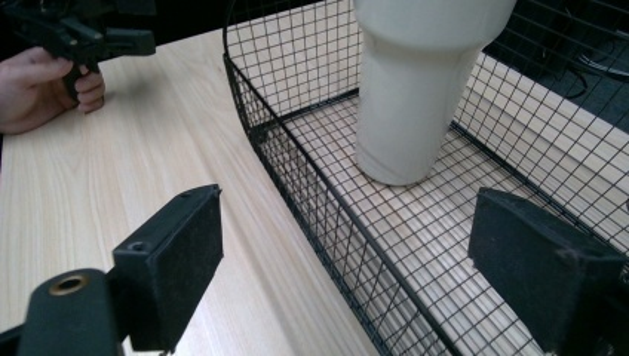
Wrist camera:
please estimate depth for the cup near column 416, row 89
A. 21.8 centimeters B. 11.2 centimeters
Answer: A
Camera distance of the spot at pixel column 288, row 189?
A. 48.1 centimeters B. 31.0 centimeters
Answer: B
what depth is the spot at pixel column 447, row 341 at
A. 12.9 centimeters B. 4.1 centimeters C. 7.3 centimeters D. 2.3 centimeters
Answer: A
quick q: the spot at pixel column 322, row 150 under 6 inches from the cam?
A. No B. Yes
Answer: A
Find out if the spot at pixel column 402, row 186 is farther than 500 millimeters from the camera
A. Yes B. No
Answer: B
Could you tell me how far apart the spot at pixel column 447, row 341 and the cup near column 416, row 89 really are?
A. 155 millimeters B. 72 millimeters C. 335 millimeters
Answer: A
